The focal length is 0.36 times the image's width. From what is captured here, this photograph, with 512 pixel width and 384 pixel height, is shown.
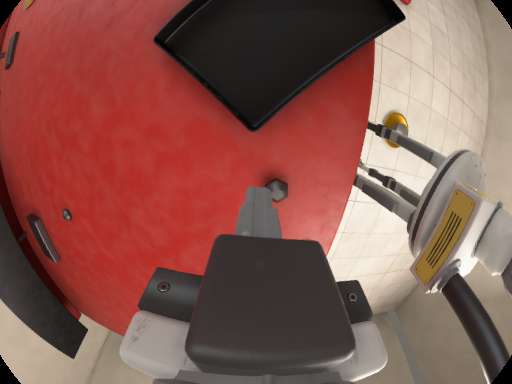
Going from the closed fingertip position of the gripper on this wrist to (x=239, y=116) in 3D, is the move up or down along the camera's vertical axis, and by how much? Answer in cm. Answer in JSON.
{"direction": "up", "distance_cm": 10.8}

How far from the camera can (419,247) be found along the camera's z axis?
11.40 inches

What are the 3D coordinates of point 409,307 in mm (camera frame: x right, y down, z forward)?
(2569, 1933, 1844)

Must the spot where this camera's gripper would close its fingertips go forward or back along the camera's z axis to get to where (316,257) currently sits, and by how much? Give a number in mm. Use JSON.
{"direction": "back", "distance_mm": 125}

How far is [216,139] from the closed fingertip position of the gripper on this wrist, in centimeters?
14.7

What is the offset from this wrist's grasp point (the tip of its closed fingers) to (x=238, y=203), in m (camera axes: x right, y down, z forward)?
(-0.032, 0.017, 0.148)

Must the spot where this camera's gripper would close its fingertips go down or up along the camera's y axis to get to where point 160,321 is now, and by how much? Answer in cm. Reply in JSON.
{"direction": "down", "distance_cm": 3.5}

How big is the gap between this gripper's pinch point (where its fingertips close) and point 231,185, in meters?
0.14

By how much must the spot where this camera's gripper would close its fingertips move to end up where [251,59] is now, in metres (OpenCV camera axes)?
(-0.008, -0.194, 0.047)

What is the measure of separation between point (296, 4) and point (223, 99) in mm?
201

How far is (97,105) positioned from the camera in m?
0.23

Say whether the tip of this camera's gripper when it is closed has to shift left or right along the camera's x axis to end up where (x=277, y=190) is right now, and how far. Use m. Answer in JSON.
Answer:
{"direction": "right", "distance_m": 0.031}

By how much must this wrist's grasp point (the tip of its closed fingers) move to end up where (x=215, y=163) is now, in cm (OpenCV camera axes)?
(-6.7, -4.9, 11.8)

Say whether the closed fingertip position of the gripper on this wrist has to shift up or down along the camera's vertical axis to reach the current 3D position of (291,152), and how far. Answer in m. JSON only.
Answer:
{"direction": "up", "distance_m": 0.065}

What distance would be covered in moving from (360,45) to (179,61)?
0.877 feet

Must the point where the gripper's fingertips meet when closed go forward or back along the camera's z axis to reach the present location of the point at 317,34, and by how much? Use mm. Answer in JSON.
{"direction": "forward", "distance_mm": 24}

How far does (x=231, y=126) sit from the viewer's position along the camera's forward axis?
262 mm

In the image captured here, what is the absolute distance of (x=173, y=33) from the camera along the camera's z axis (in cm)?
19.0

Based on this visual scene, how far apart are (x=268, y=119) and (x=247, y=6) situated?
195 millimetres

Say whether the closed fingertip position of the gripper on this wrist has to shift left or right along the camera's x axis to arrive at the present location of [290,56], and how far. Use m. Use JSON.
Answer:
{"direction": "right", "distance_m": 0.048}
